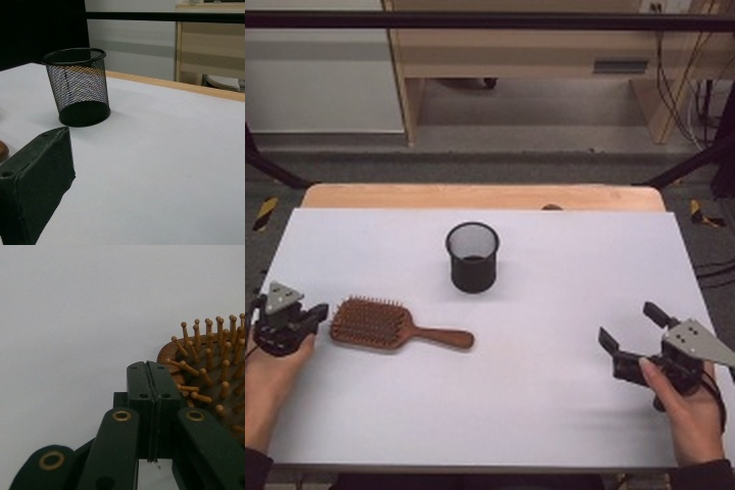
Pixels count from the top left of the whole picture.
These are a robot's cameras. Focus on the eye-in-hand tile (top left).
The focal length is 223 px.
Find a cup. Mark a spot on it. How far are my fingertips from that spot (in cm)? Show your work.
Where the fingertips would meet: at (166, 135), depth ≈ 11.2 cm
Cup: at (77, 87), depth ≈ 30.4 cm
Forward = object depth − fingertip depth = 30.4 − 11.2 = 19.2 cm
Right of the fingertips ≈ -10.6 cm
Down from the fingertips ≈ -5.5 cm
Straight-line distance = √(forward² + right² + down²) = √(19.2² + (-10.6)² + (-5.5)²) = 22.6 cm
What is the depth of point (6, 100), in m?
0.428
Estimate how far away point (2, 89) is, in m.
0.480
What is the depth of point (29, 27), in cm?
114.7
